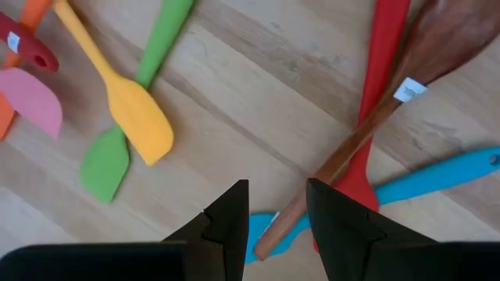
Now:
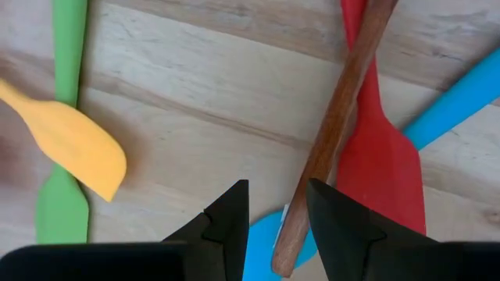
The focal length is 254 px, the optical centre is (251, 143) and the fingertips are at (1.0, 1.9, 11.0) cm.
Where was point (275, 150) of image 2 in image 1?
[283, 170]
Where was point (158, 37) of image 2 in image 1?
[227, 63]
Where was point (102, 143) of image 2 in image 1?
[159, 122]
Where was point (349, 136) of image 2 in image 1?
[337, 181]
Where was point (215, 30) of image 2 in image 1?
[269, 73]
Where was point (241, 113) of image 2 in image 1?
[267, 136]
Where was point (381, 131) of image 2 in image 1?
[359, 184]
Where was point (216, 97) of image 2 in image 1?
[252, 118]
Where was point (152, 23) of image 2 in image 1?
[226, 52]
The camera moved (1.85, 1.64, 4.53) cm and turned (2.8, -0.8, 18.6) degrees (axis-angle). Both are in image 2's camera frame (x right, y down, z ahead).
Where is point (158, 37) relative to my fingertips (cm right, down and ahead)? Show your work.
In image 1: (227, 63)
Lens distortion: small
With the camera's turn undone = (227, 63) rotated by (-2.8, 0.8, -18.6) degrees = (209, 87)
Shift in x = 209 - 158 = 51 px
Pixels from centre = 209 - 251 = -42 px
Depth = (focal length × move right - pixels from centre × move ahead) / shift = (254 × 1.85 - (-42) × 4.53) / 51 = (469.9 - (-190.26)) / 51 = 660.16 / 51 = 12.9 cm
Right of the camera = (x - centre x) × depth / focal length = (158 - 251) × 12.9 / 254 = -4.7 cm
Down from the camera = (y - centre y) × depth / focal length = (37 - 143) × 12.9 / 254 = -5.4 cm
From the fingertips = (right, down, depth) - fingertips = (-4.7, -5.4, 12.9) - (1.0, 1.9, 11.0) = (-5.7, -7.3, 1.9) cm
Between the fingers? no
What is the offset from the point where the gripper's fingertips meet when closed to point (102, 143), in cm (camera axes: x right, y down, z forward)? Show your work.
In image 1: (159, 122)
Lens distortion: small
With the camera's turn undone = (159, 122) rotated by (-2.8, 0.8, -18.6) degrees = (163, 164)
Shift in x = 163 - 102 = 61 px
Pixels from centre = 163 - 251 = -88 px
Depth = (focal length × move right - pixels from centre × move ahead) / shift = (254 × 1.85 - (-88) × 4.53) / 61 = (469.9 - (-398.64)) / 61 = 868.54 / 61 = 14.2 cm
Right of the camera = (x - centre x) × depth / focal length = (102 - 251) × 14.2 / 254 = -8.3 cm
Down from the camera = (y - centre y) × depth / focal length = (143 - 143) × 14.2 / 254 = 0.0 cm
From the fingertips = (right, down, depth) - fingertips = (-8.3, 0.0, 14.2) - (1.0, 1.9, 11.0) = (-9.3, -1.9, 3.2) cm
Between the fingers? no
